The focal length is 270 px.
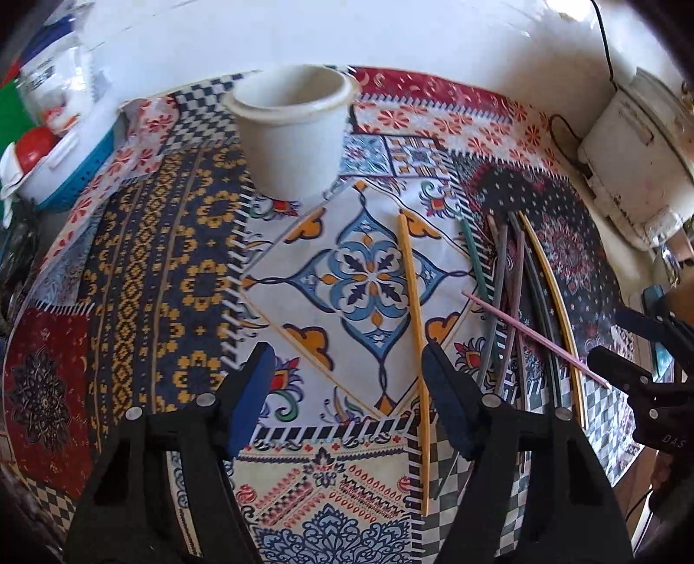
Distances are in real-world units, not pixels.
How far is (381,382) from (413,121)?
11.75 inches

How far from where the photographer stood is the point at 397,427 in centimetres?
15.5

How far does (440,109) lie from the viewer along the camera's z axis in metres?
0.30

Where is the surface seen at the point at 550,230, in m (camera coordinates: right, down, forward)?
(0.237, -0.058, 0.241)

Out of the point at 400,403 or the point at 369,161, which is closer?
the point at 400,403

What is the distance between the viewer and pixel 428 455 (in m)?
0.14

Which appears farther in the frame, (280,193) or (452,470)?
(280,193)

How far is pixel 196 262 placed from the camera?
187mm

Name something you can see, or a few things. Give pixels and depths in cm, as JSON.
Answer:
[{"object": "yellow chopstick", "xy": [416, 328], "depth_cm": 18.0}, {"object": "patterned cloth", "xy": [173, 260], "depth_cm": 18.7}, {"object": "white cup", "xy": [290, 129], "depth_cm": 14.5}]

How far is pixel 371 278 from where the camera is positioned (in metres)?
0.20

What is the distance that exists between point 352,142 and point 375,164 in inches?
1.61

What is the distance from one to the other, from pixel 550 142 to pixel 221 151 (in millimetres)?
509

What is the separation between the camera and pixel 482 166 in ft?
0.88

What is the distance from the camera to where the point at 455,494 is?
0.439 feet

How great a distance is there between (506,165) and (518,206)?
2.78 inches

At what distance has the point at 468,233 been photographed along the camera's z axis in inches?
8.45

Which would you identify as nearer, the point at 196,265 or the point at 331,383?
the point at 331,383

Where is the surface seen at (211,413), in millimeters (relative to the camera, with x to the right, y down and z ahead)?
(-41, 41, 66)
